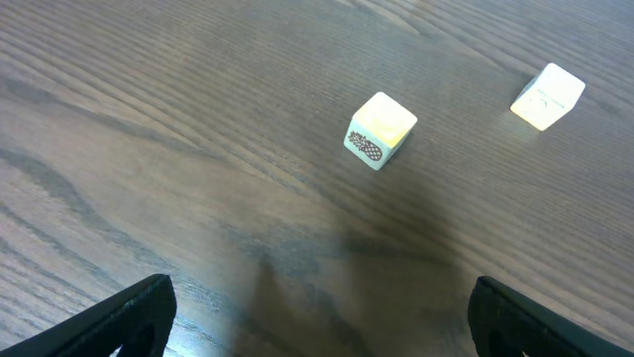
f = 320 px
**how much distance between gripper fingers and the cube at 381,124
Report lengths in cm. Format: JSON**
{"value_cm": 12}

